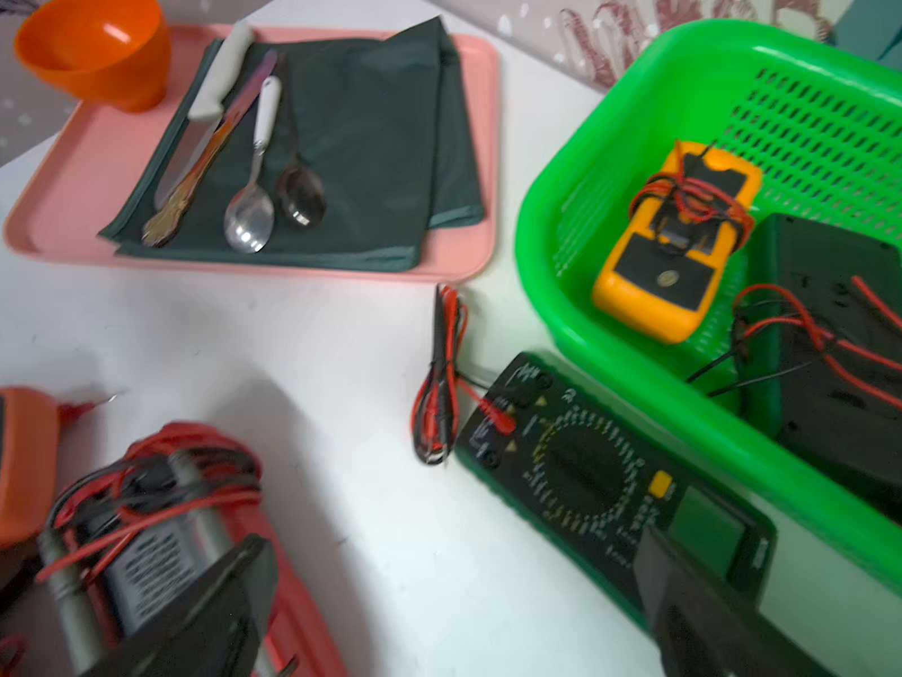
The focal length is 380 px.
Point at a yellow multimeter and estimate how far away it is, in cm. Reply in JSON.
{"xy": [655, 288], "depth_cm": 24.1}
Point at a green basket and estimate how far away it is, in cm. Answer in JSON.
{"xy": [870, 149], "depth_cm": 25.4}
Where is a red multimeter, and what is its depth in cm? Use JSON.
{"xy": [5, 499], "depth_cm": 19.0}
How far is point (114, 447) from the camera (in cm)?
24.0
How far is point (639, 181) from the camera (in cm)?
29.6
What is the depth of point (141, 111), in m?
0.341
